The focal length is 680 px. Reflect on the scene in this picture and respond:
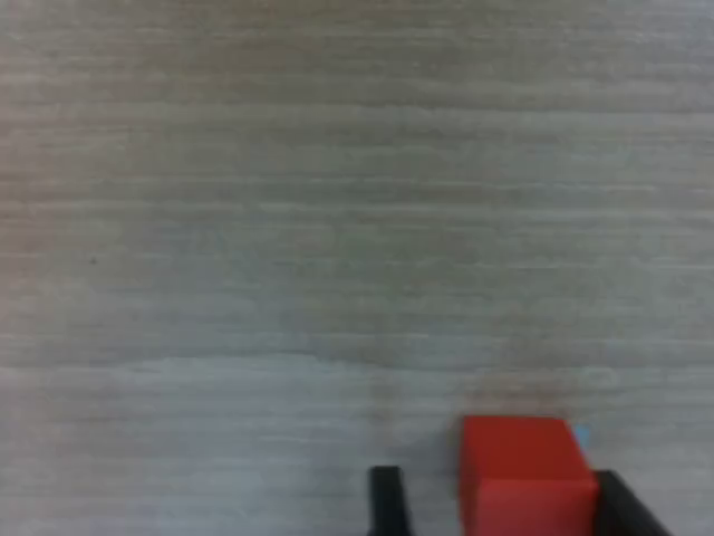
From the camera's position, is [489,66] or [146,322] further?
[146,322]

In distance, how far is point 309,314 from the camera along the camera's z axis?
0.163 m

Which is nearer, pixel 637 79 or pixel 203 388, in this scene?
pixel 637 79

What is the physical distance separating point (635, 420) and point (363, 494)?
7.2 centimetres

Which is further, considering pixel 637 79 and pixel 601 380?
pixel 601 380

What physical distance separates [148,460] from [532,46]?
13.6 cm

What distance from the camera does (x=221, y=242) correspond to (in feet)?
0.516

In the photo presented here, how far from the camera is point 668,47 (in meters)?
0.141

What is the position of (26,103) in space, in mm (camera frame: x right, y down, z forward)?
(-70, -36, 147)

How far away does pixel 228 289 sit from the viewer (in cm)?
16.1

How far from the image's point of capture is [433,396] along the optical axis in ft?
0.558

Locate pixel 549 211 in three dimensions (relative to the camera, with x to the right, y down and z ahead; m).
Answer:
(0.043, -0.013, 0.153)

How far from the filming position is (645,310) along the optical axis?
0.529 ft

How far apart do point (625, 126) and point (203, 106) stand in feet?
0.296

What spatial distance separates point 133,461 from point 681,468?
0.462 ft

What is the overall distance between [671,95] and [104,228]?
0.416ft

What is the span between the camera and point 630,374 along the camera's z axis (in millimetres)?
167

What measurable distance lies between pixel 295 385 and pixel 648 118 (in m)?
0.101

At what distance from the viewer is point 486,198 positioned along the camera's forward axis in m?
0.152

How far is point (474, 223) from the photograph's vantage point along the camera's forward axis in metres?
0.155

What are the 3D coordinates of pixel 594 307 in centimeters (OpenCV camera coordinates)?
(5.6, 0.9, 16.1)
